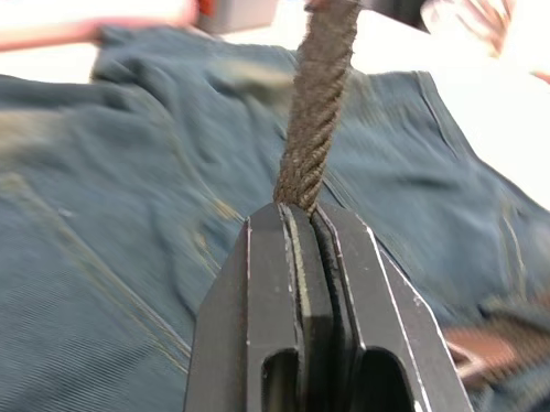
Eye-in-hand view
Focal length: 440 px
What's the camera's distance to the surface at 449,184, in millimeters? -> About 361 millimeters.
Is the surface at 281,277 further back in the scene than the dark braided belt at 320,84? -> no
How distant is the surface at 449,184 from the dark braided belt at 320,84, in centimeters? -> roughly 30 centimeters
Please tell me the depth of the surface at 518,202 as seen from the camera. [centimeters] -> The depth is 35 centimeters.
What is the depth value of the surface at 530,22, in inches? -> Maybe 35 inches.
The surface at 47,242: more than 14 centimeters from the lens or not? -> yes
